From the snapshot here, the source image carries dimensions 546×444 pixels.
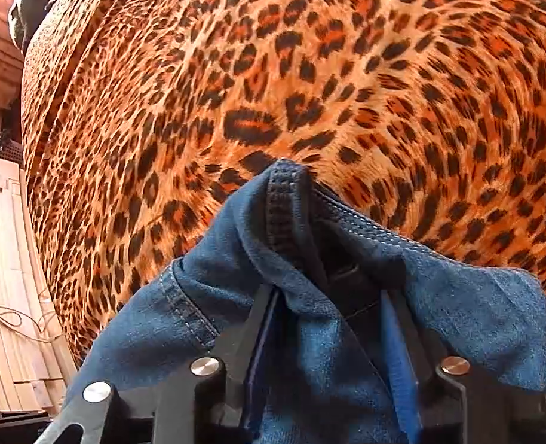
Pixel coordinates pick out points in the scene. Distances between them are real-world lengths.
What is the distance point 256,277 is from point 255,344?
1.24 inches

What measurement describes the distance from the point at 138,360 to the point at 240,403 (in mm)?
69

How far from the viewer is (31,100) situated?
0.37m

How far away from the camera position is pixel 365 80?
140 millimetres

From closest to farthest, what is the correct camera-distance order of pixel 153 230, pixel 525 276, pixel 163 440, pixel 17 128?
pixel 163 440, pixel 525 276, pixel 153 230, pixel 17 128

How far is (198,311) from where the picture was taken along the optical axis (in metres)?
0.12

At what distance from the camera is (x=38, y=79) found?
379mm

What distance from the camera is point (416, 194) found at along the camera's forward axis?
0.407 feet

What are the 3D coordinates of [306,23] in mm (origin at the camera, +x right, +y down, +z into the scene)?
(14, -99, 164)

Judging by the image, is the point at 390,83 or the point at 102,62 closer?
the point at 390,83

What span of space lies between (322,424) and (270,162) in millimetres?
106

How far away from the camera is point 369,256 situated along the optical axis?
109mm

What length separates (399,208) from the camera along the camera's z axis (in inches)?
4.97

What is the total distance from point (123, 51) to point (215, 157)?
0.16 m

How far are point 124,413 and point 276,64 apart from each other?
0.16 metres

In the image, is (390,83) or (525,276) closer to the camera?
(525,276)

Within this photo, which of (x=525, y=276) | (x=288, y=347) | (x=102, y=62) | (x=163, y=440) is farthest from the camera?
(x=102, y=62)

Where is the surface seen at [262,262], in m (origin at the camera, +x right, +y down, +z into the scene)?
(-0.003, 0.012, 0.111)

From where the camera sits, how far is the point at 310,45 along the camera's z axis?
160 mm

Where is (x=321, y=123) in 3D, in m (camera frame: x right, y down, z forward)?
(0.020, -0.041, 0.149)

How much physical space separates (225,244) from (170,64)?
15.2 centimetres

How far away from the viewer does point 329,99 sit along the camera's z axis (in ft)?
0.49

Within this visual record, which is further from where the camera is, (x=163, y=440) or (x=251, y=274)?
(x=251, y=274)
